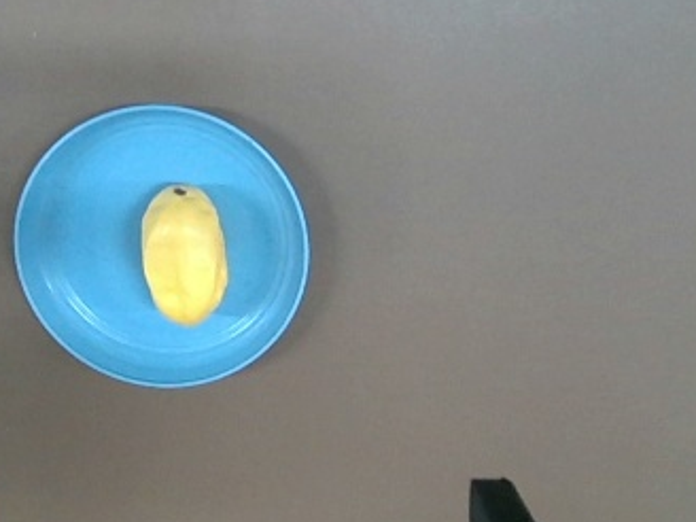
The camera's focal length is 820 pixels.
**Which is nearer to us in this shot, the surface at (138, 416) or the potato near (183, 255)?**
the potato near (183, 255)

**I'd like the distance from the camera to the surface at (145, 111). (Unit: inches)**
20.3 in

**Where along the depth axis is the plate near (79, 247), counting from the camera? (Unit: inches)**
21.7 in

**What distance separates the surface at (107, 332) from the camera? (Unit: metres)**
0.569 m

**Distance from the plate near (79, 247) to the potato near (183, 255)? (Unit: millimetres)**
102 mm

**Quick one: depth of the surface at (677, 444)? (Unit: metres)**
0.623 m

